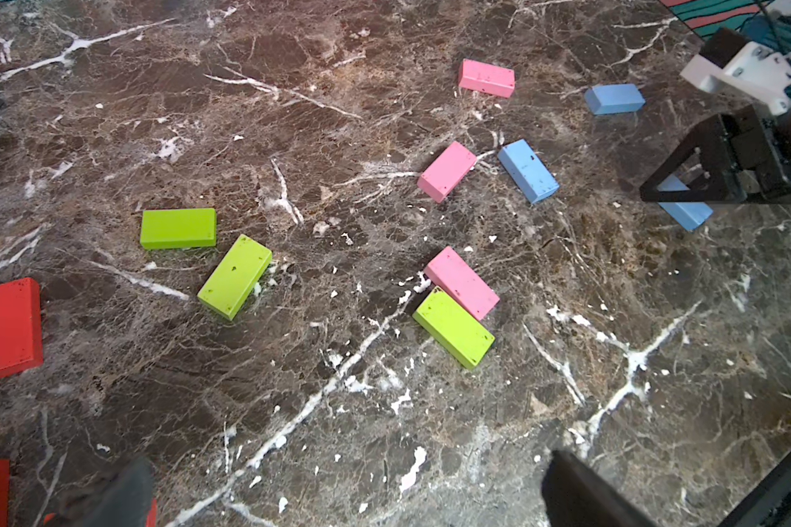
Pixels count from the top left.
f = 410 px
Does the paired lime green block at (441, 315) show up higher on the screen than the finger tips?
yes
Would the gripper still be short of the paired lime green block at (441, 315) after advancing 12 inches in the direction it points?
no
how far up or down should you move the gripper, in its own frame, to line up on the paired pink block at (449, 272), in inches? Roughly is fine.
down 4 inches
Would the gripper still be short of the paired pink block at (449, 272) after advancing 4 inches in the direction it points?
yes
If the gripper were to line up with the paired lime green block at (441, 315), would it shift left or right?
right
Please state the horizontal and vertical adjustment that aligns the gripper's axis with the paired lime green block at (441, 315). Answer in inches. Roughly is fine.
right 3 inches, down 4 inches
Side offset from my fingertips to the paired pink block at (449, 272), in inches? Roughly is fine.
right 4 inches
